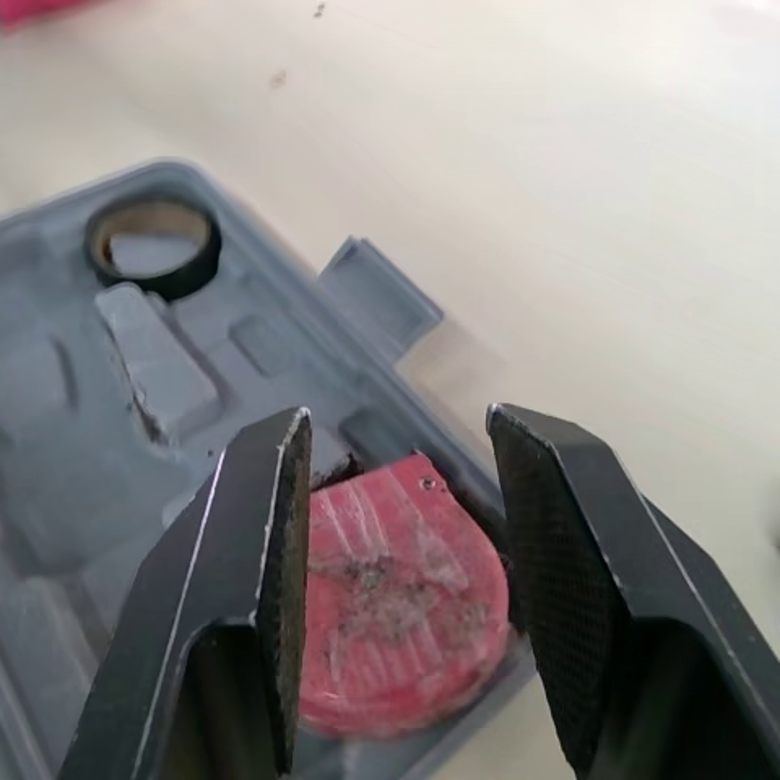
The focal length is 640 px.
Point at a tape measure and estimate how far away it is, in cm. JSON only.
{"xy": [387, 592], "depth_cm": 15.0}
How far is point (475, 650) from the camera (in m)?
0.14
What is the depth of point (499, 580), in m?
0.15
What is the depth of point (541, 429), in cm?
8.0
